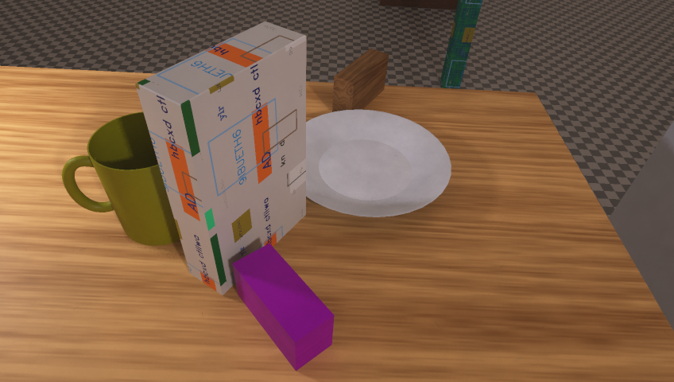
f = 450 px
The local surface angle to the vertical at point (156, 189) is 2°.
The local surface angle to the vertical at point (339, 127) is 65°.
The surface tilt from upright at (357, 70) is 90°.
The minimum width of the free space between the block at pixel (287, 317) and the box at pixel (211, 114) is 1 cm.
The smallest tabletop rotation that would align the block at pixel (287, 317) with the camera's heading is 42°.
